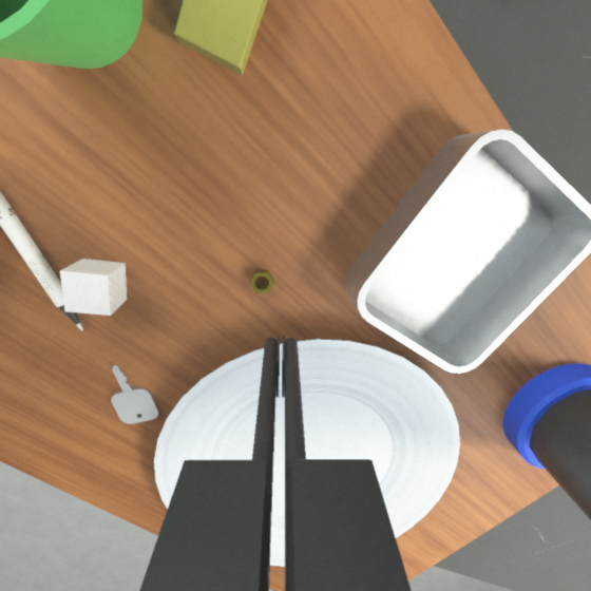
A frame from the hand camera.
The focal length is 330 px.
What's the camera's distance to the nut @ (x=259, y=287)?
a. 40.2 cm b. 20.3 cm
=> b
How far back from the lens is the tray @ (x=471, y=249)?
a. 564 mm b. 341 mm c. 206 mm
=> c
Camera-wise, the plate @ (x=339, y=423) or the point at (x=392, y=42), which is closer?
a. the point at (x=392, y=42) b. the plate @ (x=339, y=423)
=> a
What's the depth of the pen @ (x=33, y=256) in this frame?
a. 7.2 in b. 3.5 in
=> a
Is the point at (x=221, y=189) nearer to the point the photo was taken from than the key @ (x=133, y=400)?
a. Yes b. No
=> a
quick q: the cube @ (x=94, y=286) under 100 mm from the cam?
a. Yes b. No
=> b
